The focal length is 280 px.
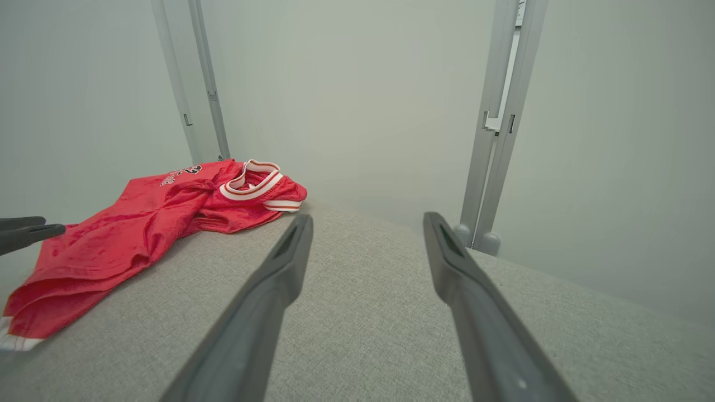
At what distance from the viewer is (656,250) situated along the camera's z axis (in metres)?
0.459

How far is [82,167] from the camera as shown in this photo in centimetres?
73.6

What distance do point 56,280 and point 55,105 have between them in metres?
0.720

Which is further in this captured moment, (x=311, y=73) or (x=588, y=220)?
(x=311, y=73)

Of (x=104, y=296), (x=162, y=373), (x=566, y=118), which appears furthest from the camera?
(x=566, y=118)

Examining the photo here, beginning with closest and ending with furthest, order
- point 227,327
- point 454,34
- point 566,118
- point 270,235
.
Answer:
point 227,327 < point 270,235 < point 566,118 < point 454,34

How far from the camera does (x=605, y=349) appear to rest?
0.728 ft

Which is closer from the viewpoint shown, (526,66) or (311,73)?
(526,66)

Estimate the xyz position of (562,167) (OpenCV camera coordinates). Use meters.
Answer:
(0.377, -0.060, 0.503)

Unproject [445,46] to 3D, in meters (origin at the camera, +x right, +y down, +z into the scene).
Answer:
(0.175, -0.306, 0.543)

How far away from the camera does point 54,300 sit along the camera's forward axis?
9.79 inches

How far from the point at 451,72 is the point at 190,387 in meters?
0.625

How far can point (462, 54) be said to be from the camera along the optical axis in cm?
53.1

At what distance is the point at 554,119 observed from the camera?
0.484 m

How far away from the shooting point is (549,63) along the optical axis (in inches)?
18.09

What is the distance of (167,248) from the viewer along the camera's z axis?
338mm

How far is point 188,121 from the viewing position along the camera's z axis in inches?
39.94

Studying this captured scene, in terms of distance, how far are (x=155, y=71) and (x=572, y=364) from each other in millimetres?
1140

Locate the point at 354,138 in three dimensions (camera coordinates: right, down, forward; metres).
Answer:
(-0.008, -0.169, 0.757)

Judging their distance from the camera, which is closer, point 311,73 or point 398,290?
point 398,290

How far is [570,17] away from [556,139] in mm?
197

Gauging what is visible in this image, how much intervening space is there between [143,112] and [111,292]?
2.507 ft

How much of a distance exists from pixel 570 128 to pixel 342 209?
421 mm
